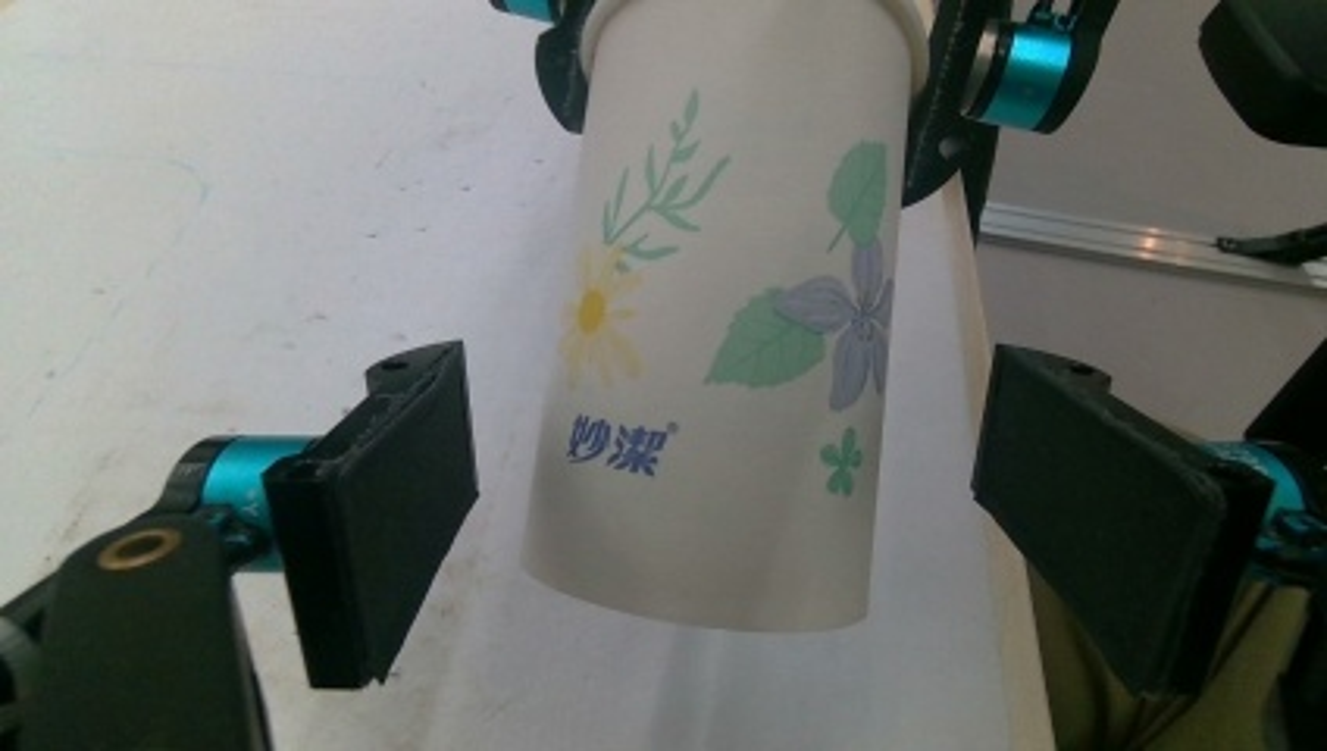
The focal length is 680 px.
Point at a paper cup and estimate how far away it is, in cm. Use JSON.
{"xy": [702, 505], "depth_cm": 8.2}
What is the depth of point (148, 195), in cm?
28.3
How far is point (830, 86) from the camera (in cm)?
8.8
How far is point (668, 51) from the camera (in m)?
0.089
